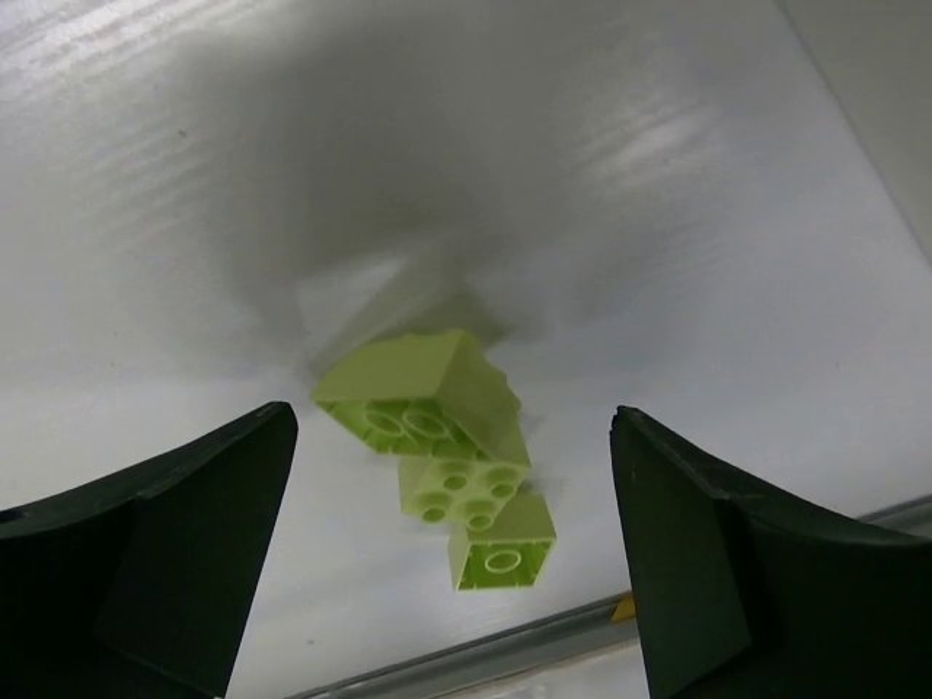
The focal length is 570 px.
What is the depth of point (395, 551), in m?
0.225
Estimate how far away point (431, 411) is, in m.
0.143
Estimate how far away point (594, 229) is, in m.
0.148
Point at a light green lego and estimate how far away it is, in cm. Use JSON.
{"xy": [415, 393], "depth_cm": 13.4}
